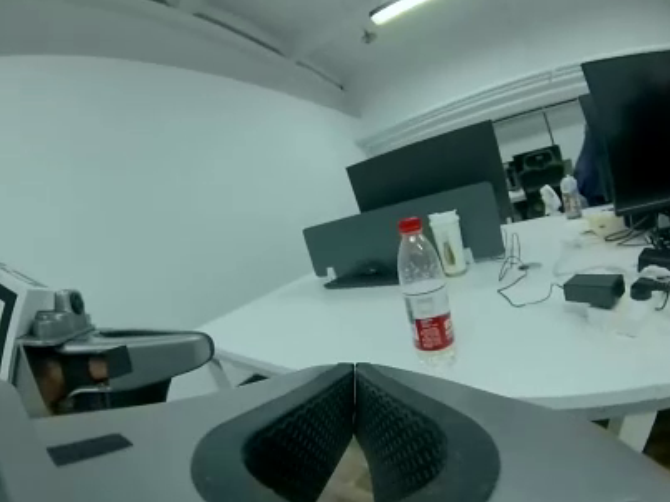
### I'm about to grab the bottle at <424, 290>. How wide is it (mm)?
Somewhere near 60 mm.

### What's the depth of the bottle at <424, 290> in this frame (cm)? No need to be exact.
I'd estimate 33 cm.

